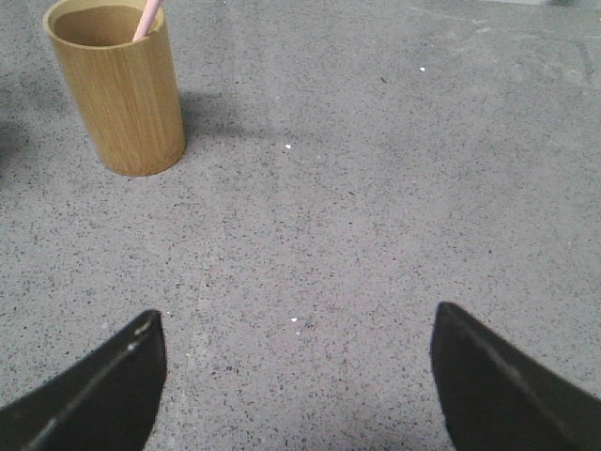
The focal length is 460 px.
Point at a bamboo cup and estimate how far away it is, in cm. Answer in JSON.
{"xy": [119, 79], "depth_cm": 32.8}
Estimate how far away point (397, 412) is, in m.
0.306
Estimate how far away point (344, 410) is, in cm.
30.5
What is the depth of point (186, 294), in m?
0.348
